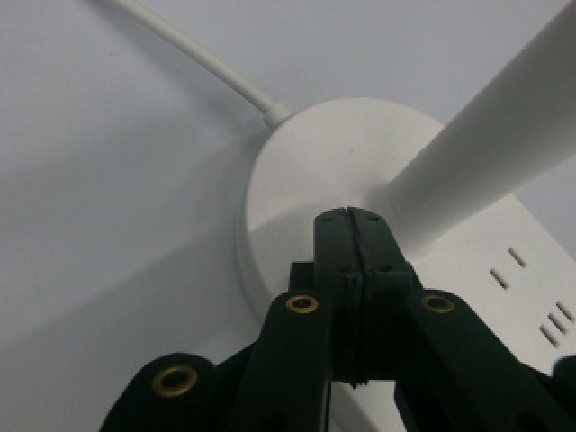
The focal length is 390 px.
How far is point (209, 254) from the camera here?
0.14 meters

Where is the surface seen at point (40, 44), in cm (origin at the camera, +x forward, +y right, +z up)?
(15.5, -9.5, 6.6)

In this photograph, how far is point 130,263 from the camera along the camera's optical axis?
131mm

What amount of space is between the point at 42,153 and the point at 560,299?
18.7 cm

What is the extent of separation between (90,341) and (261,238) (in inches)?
2.37

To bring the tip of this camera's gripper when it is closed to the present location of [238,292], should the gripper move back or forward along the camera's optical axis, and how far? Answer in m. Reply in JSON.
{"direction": "forward", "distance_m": 0.022}

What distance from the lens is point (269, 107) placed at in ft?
0.50

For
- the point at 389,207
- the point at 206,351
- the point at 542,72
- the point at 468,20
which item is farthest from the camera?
the point at 468,20

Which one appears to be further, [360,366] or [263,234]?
[263,234]

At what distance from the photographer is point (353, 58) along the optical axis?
0.646 ft

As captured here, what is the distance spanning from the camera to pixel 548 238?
0.461ft

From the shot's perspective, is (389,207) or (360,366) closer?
(360,366)

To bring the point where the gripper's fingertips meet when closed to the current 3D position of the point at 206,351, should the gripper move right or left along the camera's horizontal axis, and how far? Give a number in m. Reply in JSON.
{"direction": "left", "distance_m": 0.042}

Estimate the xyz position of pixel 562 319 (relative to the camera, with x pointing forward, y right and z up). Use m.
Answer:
(0.128, 0.094, -0.035)

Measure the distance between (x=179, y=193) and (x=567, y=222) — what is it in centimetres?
18.8

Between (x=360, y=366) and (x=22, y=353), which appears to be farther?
(x=22, y=353)

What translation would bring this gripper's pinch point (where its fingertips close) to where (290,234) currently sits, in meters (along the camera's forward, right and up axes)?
(0.003, -0.015, 0.002)

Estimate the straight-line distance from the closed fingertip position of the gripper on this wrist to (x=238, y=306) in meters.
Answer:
0.04

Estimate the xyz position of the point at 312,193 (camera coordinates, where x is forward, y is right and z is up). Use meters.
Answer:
(0.122, 0.008, 0.007)

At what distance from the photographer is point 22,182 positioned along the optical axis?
0.13m

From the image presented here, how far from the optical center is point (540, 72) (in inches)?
2.51

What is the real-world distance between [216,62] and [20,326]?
0.368 ft

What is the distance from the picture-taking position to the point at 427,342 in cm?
6.0

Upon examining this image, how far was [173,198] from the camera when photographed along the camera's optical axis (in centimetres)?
14.3

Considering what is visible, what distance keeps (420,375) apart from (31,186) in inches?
5.20

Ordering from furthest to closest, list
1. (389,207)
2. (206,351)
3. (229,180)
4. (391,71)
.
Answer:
1. (391,71)
2. (229,180)
3. (206,351)
4. (389,207)

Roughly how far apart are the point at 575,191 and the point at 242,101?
0.18 m
